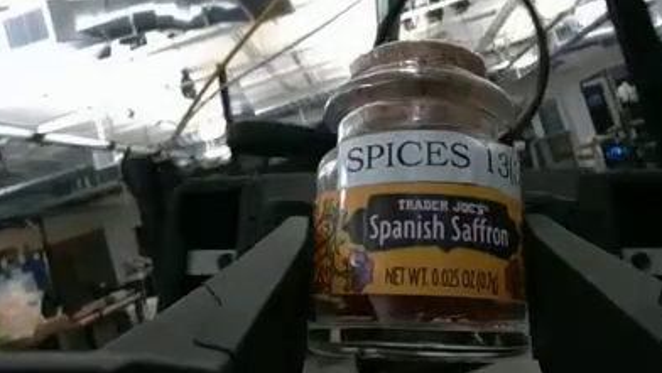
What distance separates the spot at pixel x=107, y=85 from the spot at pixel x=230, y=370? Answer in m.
Roughly 4.623 m.
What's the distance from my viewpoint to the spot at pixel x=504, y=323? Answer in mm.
Its depth is about 91 mm.
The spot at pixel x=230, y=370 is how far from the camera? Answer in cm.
Looks like 6.0 cm.
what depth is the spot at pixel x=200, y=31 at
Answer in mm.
The camera is 3915 mm from the spot at pixel x=200, y=31.
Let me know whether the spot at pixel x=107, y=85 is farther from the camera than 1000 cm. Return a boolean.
false
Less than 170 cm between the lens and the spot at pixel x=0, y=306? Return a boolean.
false
